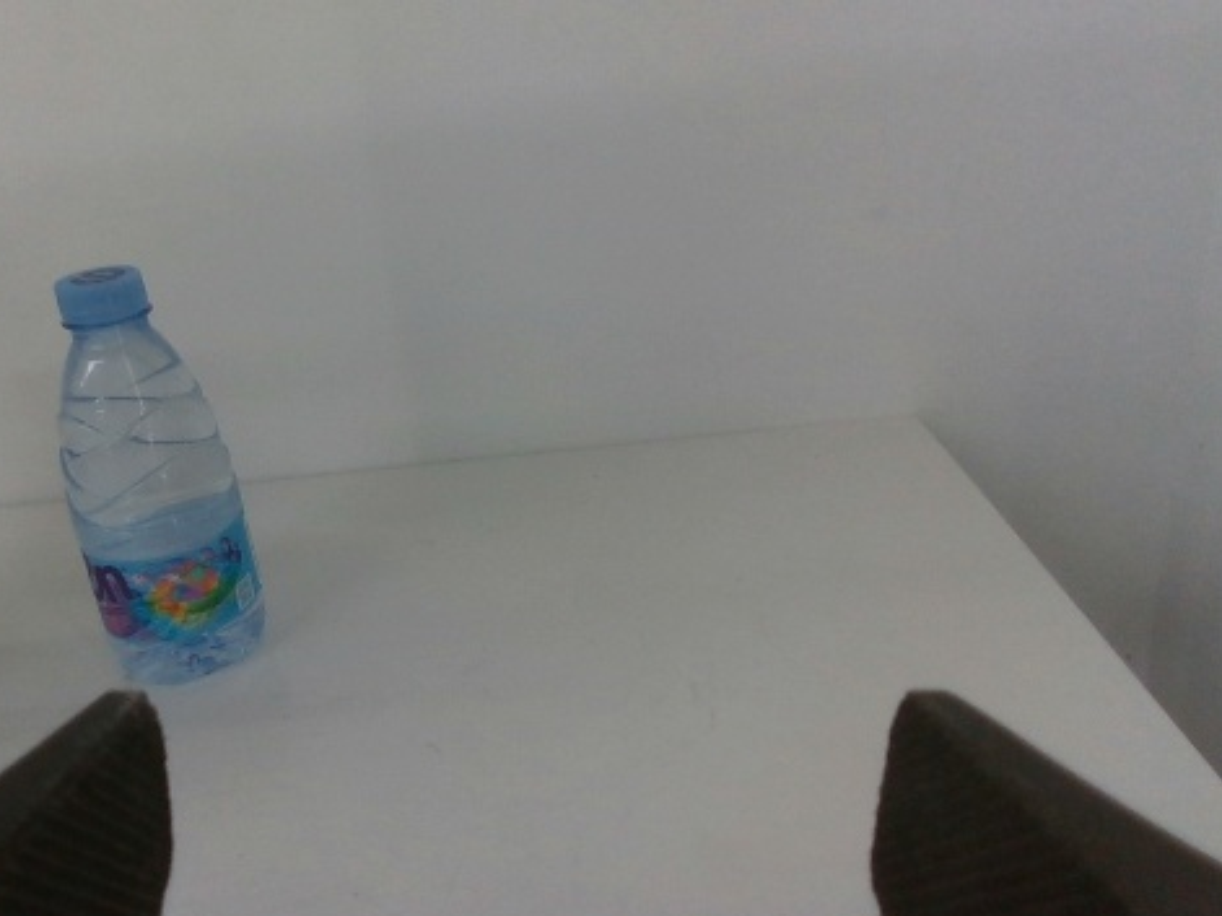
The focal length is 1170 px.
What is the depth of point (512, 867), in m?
0.37
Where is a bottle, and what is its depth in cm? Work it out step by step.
Location: (154, 494)
Opposite edges: (96, 268), (198, 676)
Size in pixels = sqrt((198 - 96)**2 + (676 - 268)**2) = 421 px
True size ~ 16.6 cm
Distance = focal length * true size / size in pixels = 1170 * 16.6 / 421 = 46.1 cm
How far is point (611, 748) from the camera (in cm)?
41.3
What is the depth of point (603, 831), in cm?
37.7
